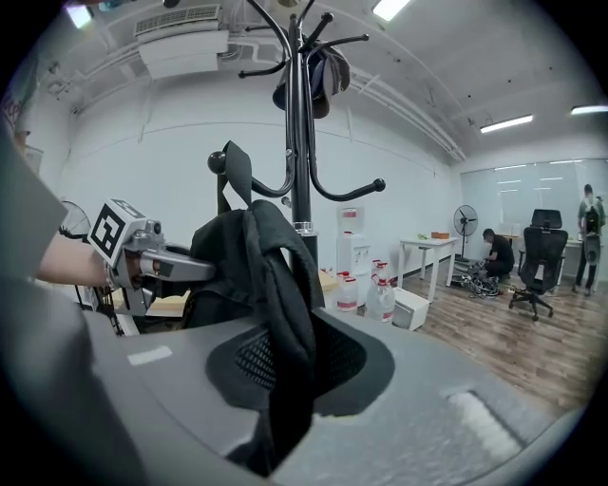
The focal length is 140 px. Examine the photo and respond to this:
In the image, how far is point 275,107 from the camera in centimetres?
125.9

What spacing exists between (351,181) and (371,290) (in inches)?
50.14

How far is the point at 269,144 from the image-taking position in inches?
51.14

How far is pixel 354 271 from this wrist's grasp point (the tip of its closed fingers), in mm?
1470

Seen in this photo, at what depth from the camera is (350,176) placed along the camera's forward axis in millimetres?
1638

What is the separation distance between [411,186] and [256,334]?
2.925 m

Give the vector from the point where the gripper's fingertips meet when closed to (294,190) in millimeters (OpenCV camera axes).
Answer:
(-9, -130, 108)

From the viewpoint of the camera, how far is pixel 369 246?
4.820ft

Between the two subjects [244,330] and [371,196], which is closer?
[244,330]

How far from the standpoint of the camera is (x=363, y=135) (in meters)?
1.672

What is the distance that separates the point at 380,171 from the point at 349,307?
1.840 metres

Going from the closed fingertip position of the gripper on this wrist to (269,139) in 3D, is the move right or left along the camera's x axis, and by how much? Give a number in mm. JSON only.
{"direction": "left", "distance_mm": 369}

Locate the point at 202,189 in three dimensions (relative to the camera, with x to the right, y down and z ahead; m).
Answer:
(-0.963, -0.473, 1.136)

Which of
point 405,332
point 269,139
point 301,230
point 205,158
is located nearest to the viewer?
point 405,332

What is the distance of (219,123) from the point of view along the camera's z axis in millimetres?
1098

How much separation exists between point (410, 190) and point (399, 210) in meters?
0.527

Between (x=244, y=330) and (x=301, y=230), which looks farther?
(x=301, y=230)

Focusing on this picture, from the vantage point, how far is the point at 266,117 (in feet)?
4.091

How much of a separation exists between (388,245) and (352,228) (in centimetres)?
87.5

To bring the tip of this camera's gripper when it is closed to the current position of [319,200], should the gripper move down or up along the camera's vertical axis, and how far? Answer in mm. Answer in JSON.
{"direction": "up", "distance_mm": 482}

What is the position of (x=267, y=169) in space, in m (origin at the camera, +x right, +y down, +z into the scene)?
(-0.380, -0.704, 1.323)

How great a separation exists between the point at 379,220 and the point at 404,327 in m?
1.352

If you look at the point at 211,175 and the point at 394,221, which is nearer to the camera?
the point at 211,175

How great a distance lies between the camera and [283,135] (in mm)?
1334

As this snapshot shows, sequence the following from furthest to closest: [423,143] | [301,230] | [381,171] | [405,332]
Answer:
[423,143] → [381,171] → [301,230] → [405,332]

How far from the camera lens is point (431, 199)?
7.720 ft

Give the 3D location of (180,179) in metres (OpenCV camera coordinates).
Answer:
(-1.183, -0.569, 1.048)
